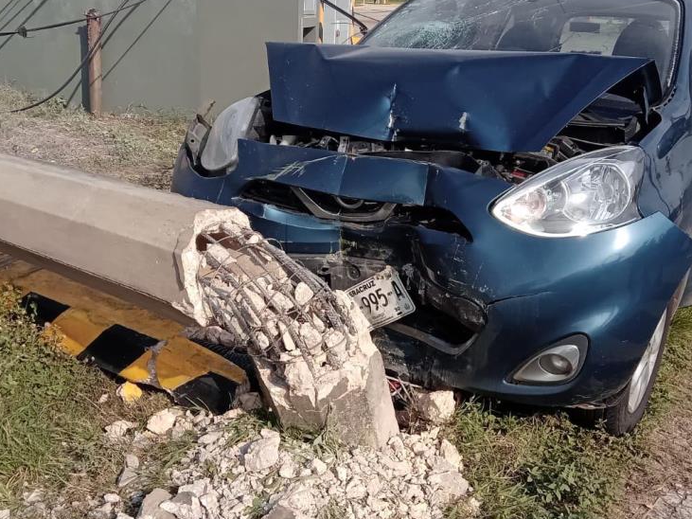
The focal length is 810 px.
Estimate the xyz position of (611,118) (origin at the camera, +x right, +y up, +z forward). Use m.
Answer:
(1.10, 0.58, 3.36)

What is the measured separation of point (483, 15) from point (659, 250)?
6.48 feet

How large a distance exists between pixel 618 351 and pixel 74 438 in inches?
74.2

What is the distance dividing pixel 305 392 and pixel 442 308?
559 millimetres

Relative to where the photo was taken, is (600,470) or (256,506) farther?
(600,470)

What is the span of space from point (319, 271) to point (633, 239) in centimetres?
107

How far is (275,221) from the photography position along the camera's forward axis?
2.99m

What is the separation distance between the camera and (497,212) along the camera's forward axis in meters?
2.65

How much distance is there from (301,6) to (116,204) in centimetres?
564

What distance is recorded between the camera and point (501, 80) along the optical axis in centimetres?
304

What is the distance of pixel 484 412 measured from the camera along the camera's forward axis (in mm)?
3146

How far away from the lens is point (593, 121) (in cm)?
325

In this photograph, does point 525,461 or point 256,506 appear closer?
point 256,506

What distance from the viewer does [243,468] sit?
2.56 meters

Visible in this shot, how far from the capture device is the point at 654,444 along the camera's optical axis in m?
3.15

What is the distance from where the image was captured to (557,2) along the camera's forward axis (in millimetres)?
4122

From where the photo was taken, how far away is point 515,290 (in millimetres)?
2590

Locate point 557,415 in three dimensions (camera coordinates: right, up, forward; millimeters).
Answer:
(847, -625, 3223)

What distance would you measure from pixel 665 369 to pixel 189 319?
2298mm

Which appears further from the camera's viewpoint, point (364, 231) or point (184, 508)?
point (364, 231)

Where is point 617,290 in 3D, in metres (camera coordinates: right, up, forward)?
(0.87, -0.10, 2.60)
